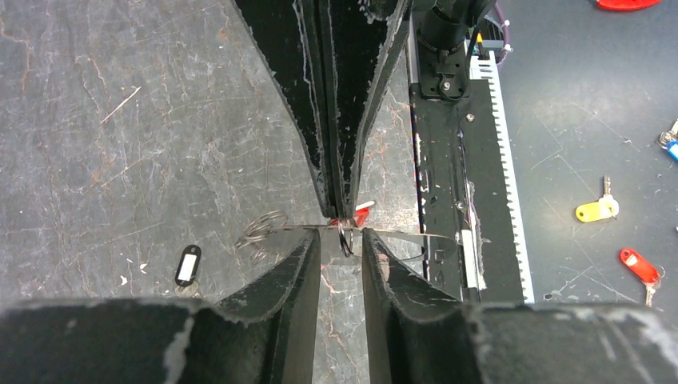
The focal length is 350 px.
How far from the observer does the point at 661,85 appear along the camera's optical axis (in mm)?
505

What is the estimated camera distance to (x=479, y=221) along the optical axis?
17.05 inches

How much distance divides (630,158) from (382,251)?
522 millimetres

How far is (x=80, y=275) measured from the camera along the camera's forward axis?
394 millimetres

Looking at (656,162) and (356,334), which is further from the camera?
(656,162)

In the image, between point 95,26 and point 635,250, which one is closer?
point 635,250

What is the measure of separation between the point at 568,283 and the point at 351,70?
448 mm

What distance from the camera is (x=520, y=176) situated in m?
0.45

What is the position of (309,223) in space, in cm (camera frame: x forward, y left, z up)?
(42.4, 4.2, -3.7)

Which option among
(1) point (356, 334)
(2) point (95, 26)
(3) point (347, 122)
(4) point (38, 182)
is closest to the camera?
(3) point (347, 122)

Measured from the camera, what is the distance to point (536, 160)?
1.514 ft

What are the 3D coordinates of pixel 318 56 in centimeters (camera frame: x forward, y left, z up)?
(8.6, 0.6, 3.4)

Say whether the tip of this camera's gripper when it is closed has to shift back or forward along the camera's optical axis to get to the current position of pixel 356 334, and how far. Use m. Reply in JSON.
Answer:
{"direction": "forward", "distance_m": 0.242}

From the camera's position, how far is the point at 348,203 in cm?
12.3

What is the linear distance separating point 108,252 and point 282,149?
0.784 feet

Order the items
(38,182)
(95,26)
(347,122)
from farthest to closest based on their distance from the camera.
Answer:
(95,26)
(38,182)
(347,122)

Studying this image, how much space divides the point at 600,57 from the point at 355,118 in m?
0.59

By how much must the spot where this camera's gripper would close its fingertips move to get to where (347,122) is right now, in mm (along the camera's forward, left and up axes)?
(-50, -3, 39)

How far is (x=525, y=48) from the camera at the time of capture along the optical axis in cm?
51.3

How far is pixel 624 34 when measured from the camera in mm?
529

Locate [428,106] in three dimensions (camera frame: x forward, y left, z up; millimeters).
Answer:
(478, -117, 120)

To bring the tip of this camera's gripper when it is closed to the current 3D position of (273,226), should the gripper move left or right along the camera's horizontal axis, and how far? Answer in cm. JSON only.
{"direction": "left", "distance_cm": 8.5}

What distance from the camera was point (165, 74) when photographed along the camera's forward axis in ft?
1.55

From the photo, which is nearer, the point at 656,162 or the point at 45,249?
the point at 45,249

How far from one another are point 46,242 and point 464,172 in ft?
1.69

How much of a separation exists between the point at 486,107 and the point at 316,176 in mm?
433

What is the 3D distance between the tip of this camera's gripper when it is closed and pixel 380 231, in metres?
0.28
